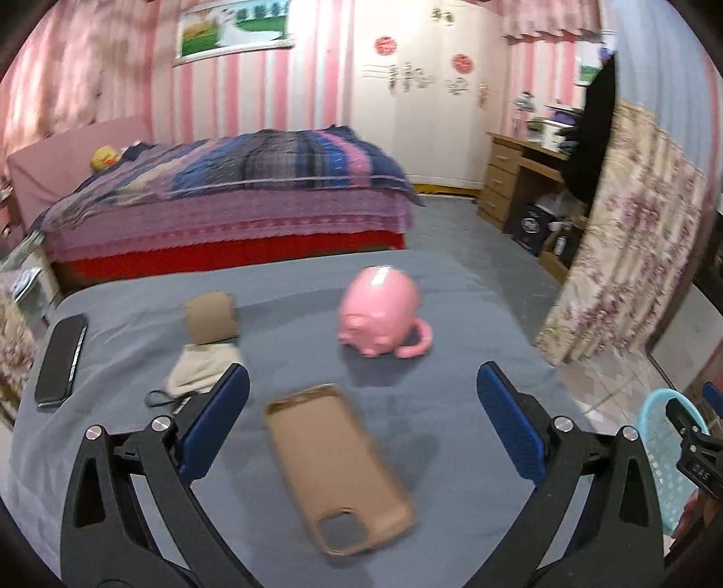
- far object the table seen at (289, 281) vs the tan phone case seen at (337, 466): the table
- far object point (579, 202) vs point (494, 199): point (494, 199)
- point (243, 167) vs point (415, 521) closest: point (415, 521)
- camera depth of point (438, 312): 13.6 inches
